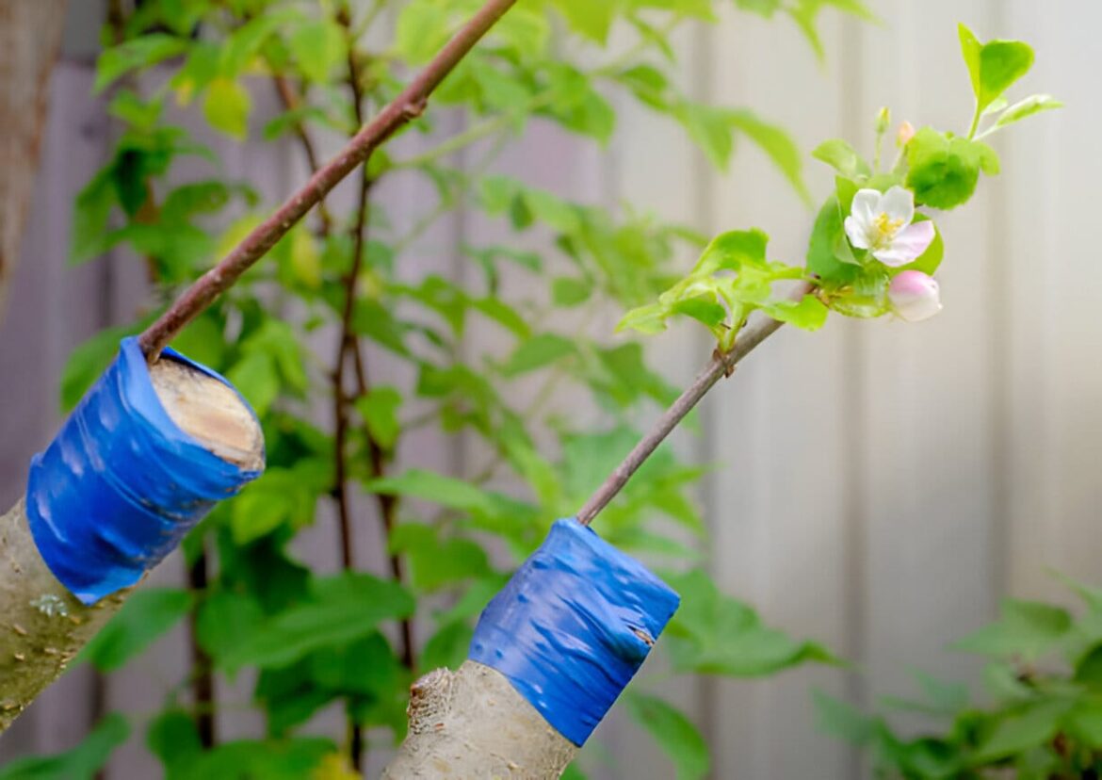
### Is the thin brown twig at (682,410) less than 40 inches out from the lens? (yes/no)
Yes

### Range to the blue grafting tape at (121,481)?
~21.8 inches

### For this image, is the pale pink blossom at (888,226) less than 10 inches away from the camera? (yes/no)
No

### Say the depth of the spot at pixel (107,548).
~22.3 inches

### Is distance camera to the spot at pixel (961,169) smaller than 50 inches? (yes/no)
Yes

### What's the 3D distance the thin brown twig at (682,410) to the blue grafting tape at (121,481)?
~7.8 inches

### How much distance separates the camera from the spot at pixel (5,552)?
~22.6 inches

### Camera distance of the spot at pixel (620,665)?
~21.7 inches

